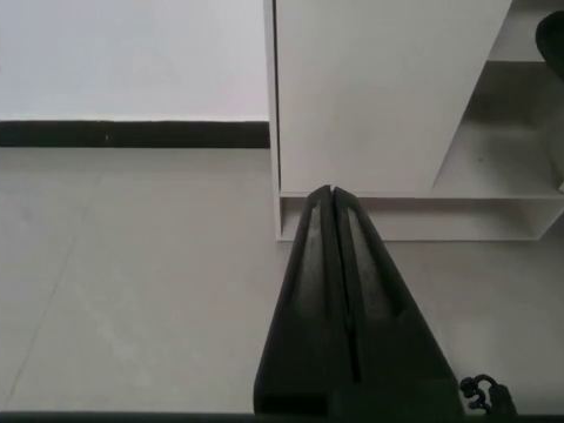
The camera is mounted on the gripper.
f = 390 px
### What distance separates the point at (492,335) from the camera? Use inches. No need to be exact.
22 inches.

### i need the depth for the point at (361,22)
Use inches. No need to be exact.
15 inches.

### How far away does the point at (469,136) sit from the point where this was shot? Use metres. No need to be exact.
0.61 metres.

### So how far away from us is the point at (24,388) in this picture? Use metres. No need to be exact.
0.52 metres.

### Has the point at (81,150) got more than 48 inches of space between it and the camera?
No.

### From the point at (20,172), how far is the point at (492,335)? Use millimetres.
876 millimetres.

